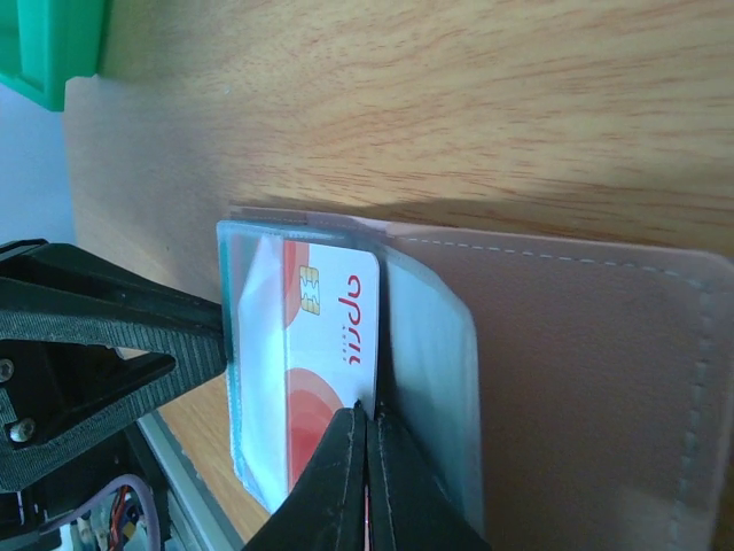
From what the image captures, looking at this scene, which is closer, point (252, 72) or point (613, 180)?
point (613, 180)

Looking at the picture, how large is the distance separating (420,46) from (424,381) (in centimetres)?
6.8

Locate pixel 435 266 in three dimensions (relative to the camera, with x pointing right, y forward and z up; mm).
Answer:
(15, 92, 1)

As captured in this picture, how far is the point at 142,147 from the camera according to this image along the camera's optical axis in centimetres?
25.5

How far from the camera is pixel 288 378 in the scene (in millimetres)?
128

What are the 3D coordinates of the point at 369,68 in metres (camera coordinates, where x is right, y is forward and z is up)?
(0.001, 0.101, 0.046)

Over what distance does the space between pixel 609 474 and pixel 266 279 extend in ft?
0.32

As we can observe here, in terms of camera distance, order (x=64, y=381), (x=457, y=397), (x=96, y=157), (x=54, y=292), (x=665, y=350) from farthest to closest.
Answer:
(x=96, y=157) → (x=64, y=381) → (x=54, y=292) → (x=457, y=397) → (x=665, y=350)

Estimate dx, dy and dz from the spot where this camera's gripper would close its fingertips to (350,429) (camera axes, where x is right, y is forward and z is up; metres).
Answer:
(-0.003, -0.015, 0.006)

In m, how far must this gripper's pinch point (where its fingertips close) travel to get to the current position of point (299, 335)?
0.04

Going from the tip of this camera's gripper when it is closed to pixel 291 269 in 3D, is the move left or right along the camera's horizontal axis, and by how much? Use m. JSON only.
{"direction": "left", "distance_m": 0.020}

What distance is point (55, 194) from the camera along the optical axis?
1.867 feet

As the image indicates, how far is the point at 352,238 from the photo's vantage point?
0.360 ft

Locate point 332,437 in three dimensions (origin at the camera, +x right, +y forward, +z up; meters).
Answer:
(-0.005, 0.076, -0.028)

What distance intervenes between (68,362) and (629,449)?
175mm

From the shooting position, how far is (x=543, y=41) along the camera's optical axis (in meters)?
0.07

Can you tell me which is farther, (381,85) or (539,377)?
(381,85)

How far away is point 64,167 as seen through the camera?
567 millimetres

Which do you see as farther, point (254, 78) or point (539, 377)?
point (254, 78)

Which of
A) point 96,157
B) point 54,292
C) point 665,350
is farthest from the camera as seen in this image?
point 96,157

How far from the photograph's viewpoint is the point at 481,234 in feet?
0.27

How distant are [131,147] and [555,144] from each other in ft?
0.90

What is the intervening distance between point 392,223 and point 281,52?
0.217 ft

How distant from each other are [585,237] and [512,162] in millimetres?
18

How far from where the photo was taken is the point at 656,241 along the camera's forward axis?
0.06 m

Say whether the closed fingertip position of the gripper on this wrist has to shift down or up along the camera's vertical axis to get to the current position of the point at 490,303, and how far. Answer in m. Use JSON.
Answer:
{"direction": "up", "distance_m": 0.028}

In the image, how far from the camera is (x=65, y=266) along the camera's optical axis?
0.16 metres
